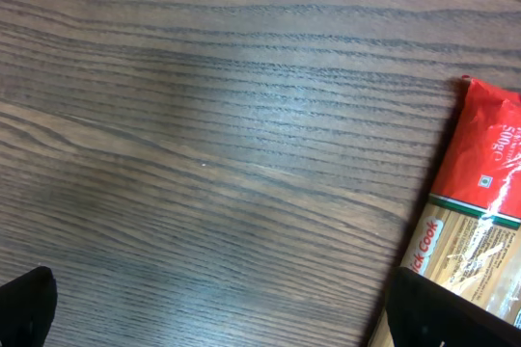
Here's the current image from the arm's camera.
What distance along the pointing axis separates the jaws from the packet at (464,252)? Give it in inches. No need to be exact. 2 inches
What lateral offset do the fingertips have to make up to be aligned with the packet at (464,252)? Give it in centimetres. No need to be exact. 13 centimetres to the right
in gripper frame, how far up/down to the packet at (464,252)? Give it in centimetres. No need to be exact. 3 centimetres down
